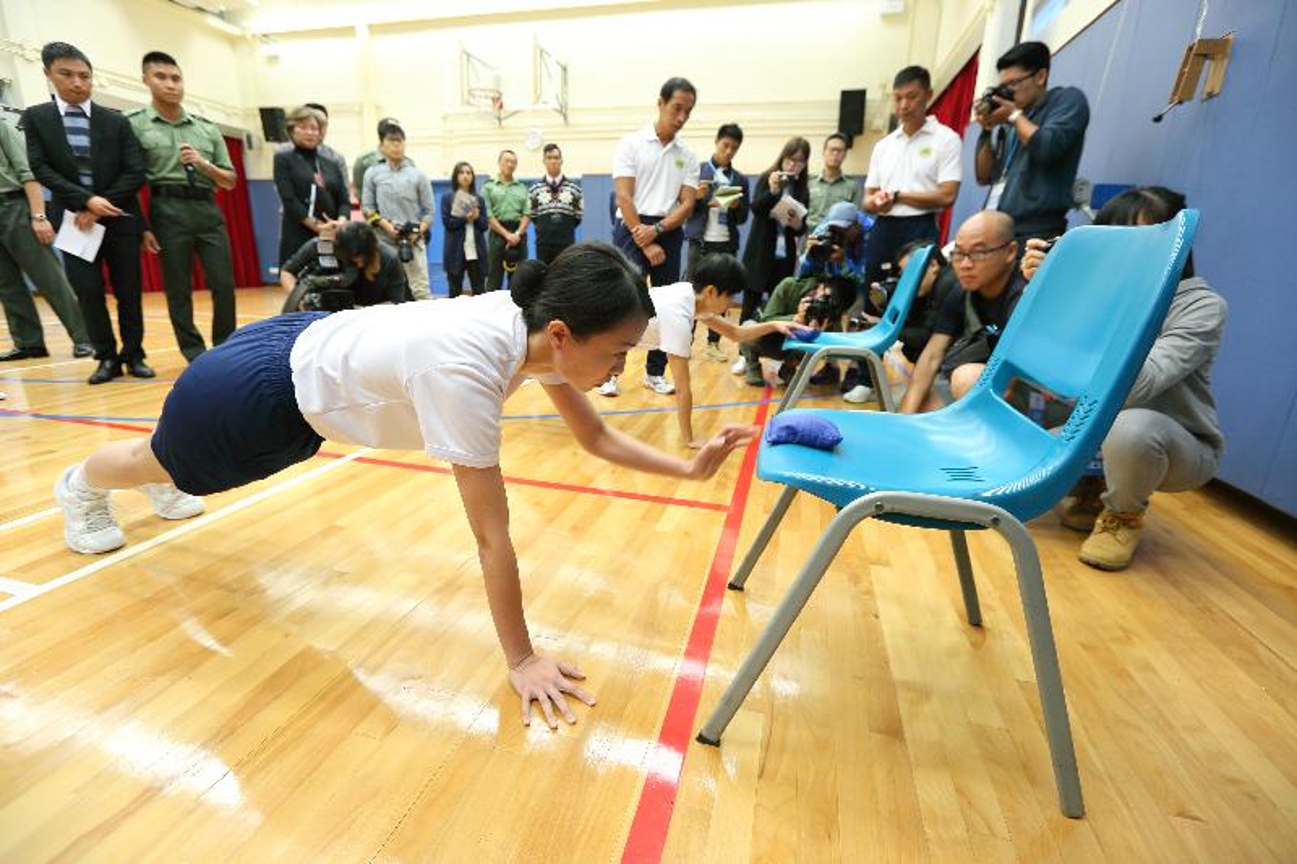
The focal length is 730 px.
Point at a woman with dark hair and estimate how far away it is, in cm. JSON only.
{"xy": [401, 409], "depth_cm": 151.5}
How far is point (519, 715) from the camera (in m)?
1.514
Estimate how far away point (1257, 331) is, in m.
2.409
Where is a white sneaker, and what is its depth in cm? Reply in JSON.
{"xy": [86, 517], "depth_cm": 200.3}
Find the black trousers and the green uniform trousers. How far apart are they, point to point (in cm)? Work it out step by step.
Black trousers: pixel (652, 271), depth ≈ 378.8 cm
Green uniform trousers: pixel (177, 266), depth ≈ 396.8 cm
Gap across the image ≈ 257.1 cm
Depth gap = 396.8 - 378.8 = 18.0 cm
Distance = √(gap across the image² + depth gap²) = √(257.1² + 18.0²) = 257.7 cm
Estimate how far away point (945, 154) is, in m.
3.710
